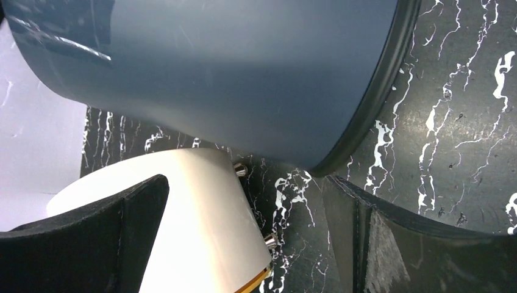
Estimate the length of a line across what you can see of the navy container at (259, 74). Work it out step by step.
True span ≈ 27.0 cm
Opposite edges: (49, 87), (389, 87)
Span in pixels = 389 - 49 = 340 px
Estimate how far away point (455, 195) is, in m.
0.320
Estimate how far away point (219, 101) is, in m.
0.190
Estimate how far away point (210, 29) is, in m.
0.166
